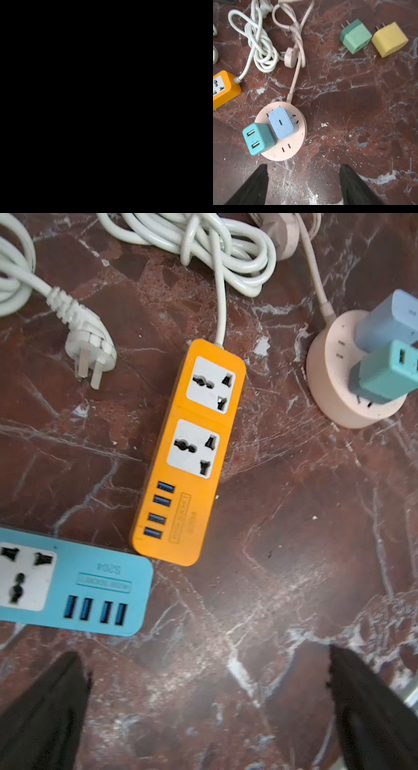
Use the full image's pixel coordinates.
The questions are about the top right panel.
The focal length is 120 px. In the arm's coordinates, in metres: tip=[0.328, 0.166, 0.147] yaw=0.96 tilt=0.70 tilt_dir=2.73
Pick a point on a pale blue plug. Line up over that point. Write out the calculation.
Pale blue plug: at (282, 122)
Where the gripper would land: (315, 146)
Offset right in the picture ≈ -0.044 m
Offset up in the picture ≈ 0.041 m
Picture right, in the arm's axes = (cos(yaw), sin(yaw)) = (cos(0.96), sin(0.96)) = (0.574, 0.819)
Picture up, in the arm's axes = (-sin(yaw), cos(yaw)) = (-0.819, 0.574)
Move = offset right * picture right + offset up * picture up = -0.044 * (0.574, 0.819) + 0.041 * (-0.819, 0.574) = (-0.059, -0.013) m
Target = tip + move = (0.328, 0.166) + (-0.059, -0.013) = (0.269, 0.153) m
Length of the move = sqrt((-0.059)^2 + (-0.013)^2) = 0.060 m
Lined up before moving (within 0.02 m)? 0.060 >= 0.02, so no
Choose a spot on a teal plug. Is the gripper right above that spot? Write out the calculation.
Teal plug: at (258, 139)
Where the gripper would land: (315, 146)
Offset right in the picture ≈ -0.079 m
Offset up in the picture ≈ 0.018 m
Picture right, in the arm's axes = (cos(yaw), sin(yaw)) = (cos(0.96), sin(0.96)) = (0.574, 0.819)
Picture up, in the arm's axes = (-sin(yaw), cos(yaw)) = (-0.819, 0.574)
Move = offset right * picture right + offset up * picture up = -0.079 * (0.574, 0.819) + 0.018 * (-0.819, 0.574) = (-0.060, -0.054) m
Target = tip + move = (0.328, 0.166) + (-0.060, -0.054) = (0.268, 0.112) m
Length of the move = sqrt((-0.060)^2 + (-0.054)^2) = 0.081 m
Lined up (within 0.02 m)? 0.081 >= 0.02, so no
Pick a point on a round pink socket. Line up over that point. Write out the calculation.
Round pink socket: at (285, 152)
Where the gripper would land: (315, 146)
Offset right in the picture ≈ -0.052 m
Offset up in the picture ≈ -0.006 m
Picture right, in the arm's axes = (cos(yaw), sin(yaw)) = (cos(0.96), sin(0.96)) = (0.574, 0.819)
Picture up, in the arm's axes = (-sin(yaw), cos(yaw)) = (-0.819, 0.574)
Move = offset right * picture right + offset up * picture up = -0.052 * (0.574, 0.819) + (-0.006) * (-0.819, 0.574) = (-0.025, -0.046) m
Target = tip + move = (0.328, 0.166) + (-0.025, -0.046) = (0.303, 0.120) m
Length of the move = sqrt((-0.025)^2 + (-0.046)^2) = 0.052 m
Lined up before moving (within 0.02 m)? 0.052 >= 0.02, so no
